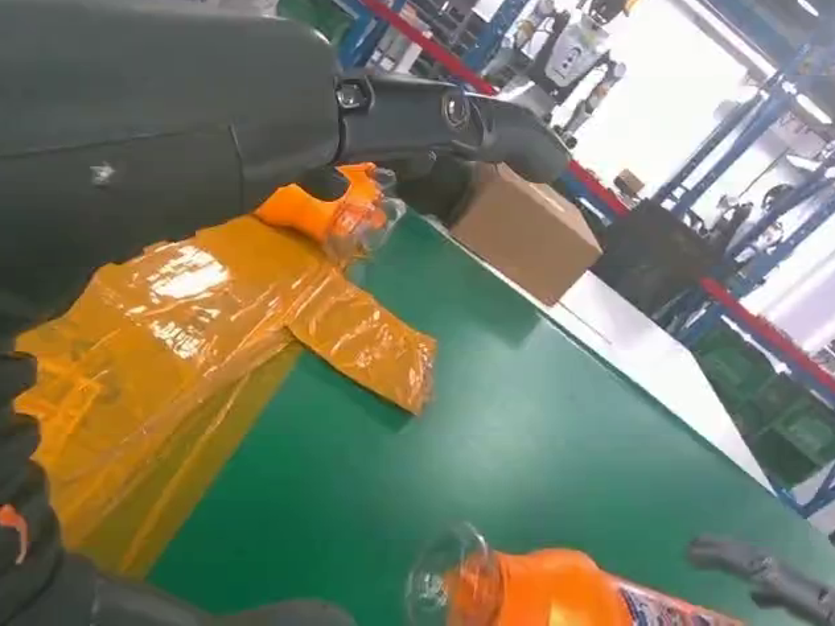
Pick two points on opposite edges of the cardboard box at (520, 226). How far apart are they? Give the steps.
Real size ≈ 20.7 cm
Opposite edges: (473, 192), (583, 272)
Size in pixels = √((583 − 473)² + (272 − 192)²) = 136 px
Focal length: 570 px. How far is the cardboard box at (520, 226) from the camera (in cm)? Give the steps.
Depth = focal length × real size / size in pixels = 570 × 20.7 / 136 = 86.8 cm
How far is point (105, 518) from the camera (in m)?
0.234
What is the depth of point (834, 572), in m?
0.784
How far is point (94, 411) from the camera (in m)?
0.262
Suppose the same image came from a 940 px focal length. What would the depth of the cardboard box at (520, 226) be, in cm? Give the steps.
Depth = focal length × real size / size in pixels = 940 × 20.7 / 136 = 143.1 cm
